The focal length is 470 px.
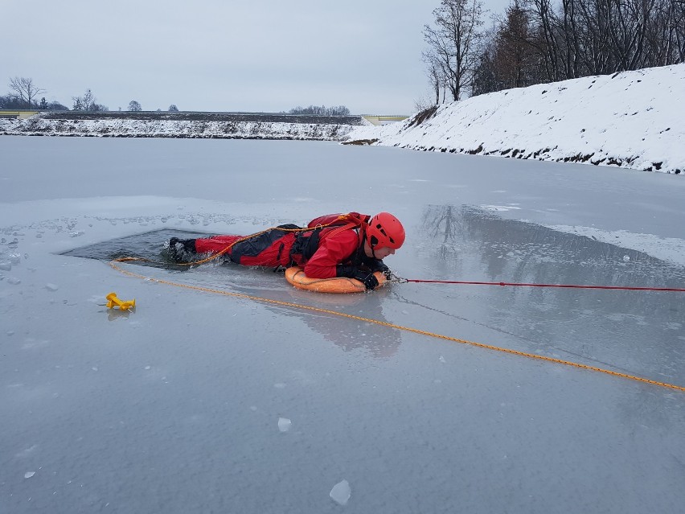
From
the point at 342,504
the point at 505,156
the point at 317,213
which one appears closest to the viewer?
the point at 342,504

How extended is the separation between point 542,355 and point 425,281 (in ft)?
4.32

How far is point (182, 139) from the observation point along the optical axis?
36562 millimetres

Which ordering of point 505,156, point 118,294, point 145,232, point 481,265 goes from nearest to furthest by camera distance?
point 118,294, point 481,265, point 145,232, point 505,156

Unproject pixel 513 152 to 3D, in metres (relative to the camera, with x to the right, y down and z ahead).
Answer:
(6.02, -3.68, 16.73)

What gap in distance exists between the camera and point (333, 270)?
3664 millimetres

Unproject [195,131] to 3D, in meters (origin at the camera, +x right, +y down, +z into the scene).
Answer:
(-13.25, -11.32, 42.88)

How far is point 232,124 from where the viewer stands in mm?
44188

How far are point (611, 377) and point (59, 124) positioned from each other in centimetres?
5067

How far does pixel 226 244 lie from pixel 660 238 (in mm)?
4681

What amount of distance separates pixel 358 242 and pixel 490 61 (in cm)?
3966

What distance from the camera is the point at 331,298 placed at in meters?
3.49

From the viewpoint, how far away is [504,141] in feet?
58.8

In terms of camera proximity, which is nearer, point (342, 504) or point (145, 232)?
point (342, 504)

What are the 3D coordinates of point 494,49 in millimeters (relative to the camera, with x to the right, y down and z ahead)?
(14248, -19398, 44406)

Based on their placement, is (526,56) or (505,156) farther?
(526,56)

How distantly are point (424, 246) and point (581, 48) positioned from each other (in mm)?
45826

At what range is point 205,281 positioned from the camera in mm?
3785

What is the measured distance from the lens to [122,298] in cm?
323

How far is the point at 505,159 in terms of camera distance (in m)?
16.0

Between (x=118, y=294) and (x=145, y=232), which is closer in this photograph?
(x=118, y=294)

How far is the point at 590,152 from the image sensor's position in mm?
13578

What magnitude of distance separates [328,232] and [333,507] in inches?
105
